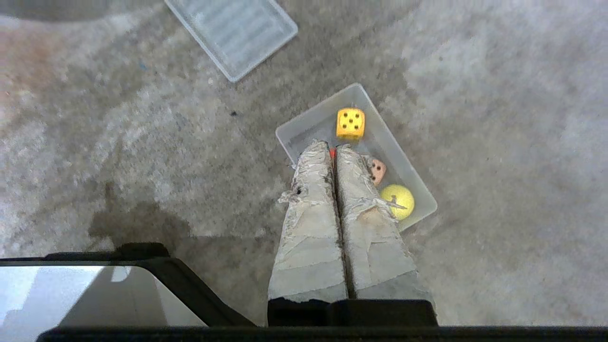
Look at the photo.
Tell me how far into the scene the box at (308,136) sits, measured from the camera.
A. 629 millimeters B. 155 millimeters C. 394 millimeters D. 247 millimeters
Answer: A.
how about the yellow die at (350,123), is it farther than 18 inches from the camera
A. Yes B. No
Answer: A.
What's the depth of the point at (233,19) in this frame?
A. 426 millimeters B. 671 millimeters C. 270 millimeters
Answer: B.
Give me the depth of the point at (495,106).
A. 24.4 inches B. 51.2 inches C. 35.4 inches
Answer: A.
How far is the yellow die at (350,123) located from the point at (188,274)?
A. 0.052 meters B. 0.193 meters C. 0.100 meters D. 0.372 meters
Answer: D.
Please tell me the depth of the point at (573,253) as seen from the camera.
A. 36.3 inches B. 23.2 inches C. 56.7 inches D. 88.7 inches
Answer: B.
